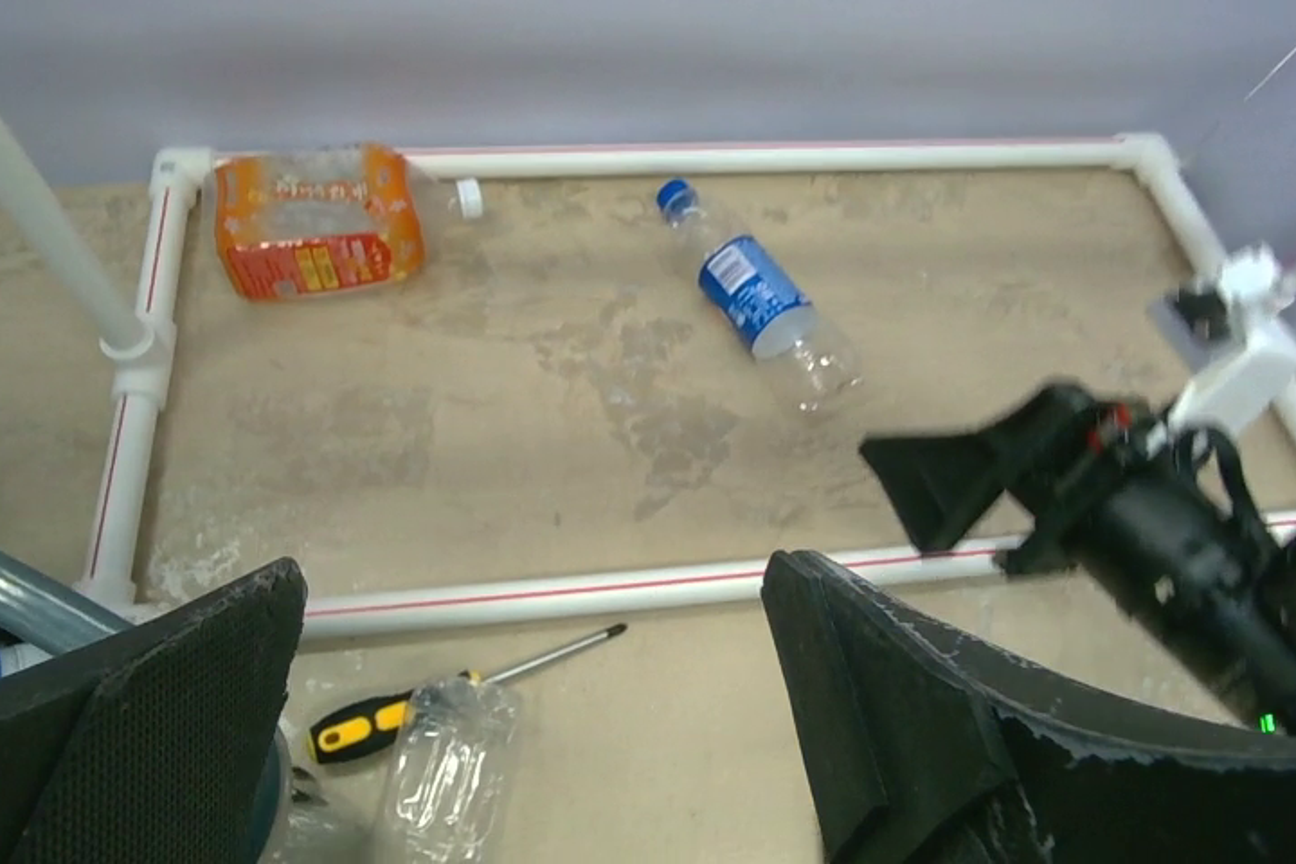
Suppose the white cap at (468, 189) stays put and the bottle at (803, 350) is blown toward it. Would the bottle at (803, 350) drift to the right in the photo?
no
Would pushing the bottle at (803, 350) away from the white cap at (468, 189) send it rightward in this image?
yes
